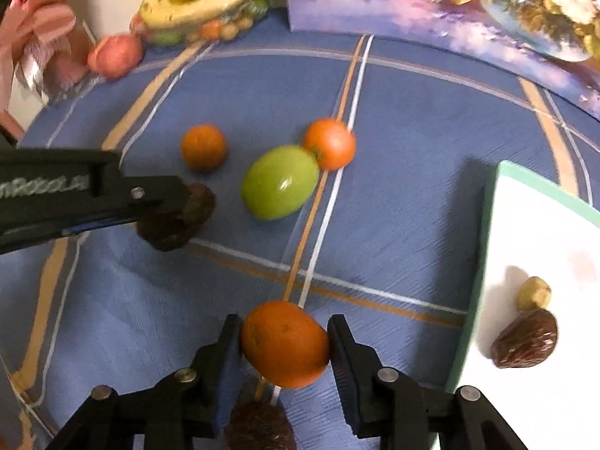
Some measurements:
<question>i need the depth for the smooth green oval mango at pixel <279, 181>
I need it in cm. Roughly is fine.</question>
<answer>roughly 16cm</answer>
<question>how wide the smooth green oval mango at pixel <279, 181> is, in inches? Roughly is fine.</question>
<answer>roughly 2in</answer>
